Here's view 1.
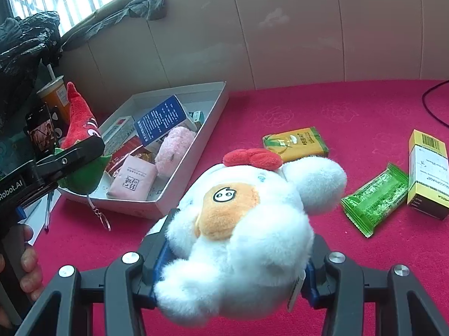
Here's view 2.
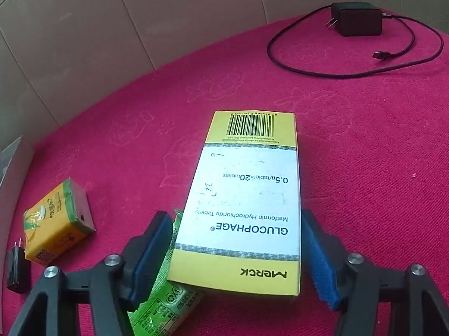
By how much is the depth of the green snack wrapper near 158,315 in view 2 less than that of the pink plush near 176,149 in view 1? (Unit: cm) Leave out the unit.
19.7
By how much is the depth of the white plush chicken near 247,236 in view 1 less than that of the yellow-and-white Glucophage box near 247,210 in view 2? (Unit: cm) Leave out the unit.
3.9
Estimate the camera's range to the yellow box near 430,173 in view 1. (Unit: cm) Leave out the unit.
18.3
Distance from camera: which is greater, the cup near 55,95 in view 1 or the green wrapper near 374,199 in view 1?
cup
